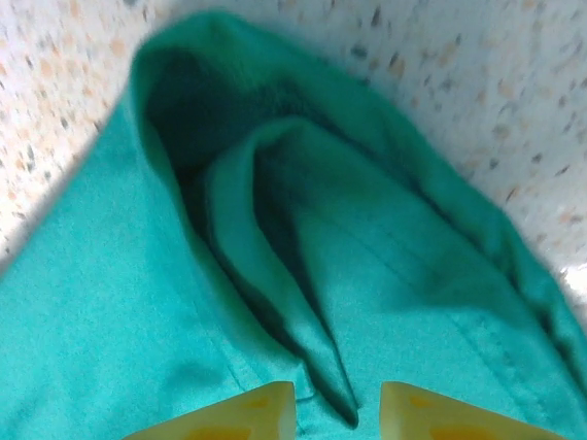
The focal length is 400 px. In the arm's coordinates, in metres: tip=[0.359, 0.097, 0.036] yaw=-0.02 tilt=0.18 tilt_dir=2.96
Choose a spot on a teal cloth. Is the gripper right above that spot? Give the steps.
Teal cloth: at (257, 227)
Where the gripper would land: (348, 348)
Offset right in the picture: about -0.023 m
Offset up in the picture: about 0.035 m
Picture right, in the arm's axes = (cos(yaw), sin(yaw)) = (cos(-0.02), sin(-0.02)) = (1.000, -0.020)
Picture up, in the arm's axes = (-sin(yaw), cos(yaw)) = (0.020, 1.000)
Move = offset right * picture right + offset up * picture up = -0.023 * (1.000, -0.020) + 0.035 * (0.020, 1.000) = (-0.022, 0.035) m
Target = tip + move = (0.359, 0.097) + (-0.022, 0.035) = (0.337, 0.132) m
Distance to move = sqrt((-0.022)^2 + 0.035^2) = 0.041 m
Lined up (within 0.02 m)? 0.041 >= 0.02, so no
